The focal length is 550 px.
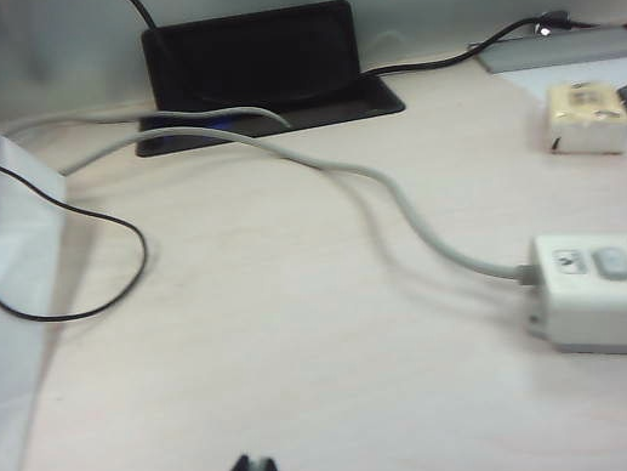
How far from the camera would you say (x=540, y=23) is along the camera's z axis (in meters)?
0.67

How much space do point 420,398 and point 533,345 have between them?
0.219 ft

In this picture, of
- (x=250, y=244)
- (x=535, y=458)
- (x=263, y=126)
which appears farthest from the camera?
(x=263, y=126)

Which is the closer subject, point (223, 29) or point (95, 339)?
point (95, 339)

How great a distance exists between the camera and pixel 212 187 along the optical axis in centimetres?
45.0

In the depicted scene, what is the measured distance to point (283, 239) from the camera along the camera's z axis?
377 mm

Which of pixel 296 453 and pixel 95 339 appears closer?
pixel 296 453

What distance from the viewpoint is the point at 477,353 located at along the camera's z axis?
0.28 m

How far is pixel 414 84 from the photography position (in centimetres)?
59.2

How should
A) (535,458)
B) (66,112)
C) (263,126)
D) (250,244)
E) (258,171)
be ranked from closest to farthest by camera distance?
1. (535,458)
2. (250,244)
3. (258,171)
4. (263,126)
5. (66,112)

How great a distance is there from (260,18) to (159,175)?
0.22 m

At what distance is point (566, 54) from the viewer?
603mm

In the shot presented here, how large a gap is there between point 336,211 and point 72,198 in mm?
226

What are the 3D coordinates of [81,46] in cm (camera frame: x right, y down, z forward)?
(-24.7, -20.1, 59.2)

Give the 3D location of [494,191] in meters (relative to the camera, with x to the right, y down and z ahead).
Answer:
(0.131, -0.032, 0.401)

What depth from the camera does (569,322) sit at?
25.8 cm

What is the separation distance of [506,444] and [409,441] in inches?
1.59

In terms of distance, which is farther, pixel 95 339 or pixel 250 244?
pixel 250 244

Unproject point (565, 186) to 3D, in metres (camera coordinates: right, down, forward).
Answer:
(0.179, -0.035, 0.395)

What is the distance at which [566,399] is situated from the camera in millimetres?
249

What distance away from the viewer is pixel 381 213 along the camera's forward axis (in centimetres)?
39.2

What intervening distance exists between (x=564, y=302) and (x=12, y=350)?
285mm

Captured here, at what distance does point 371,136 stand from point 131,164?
21.9 centimetres
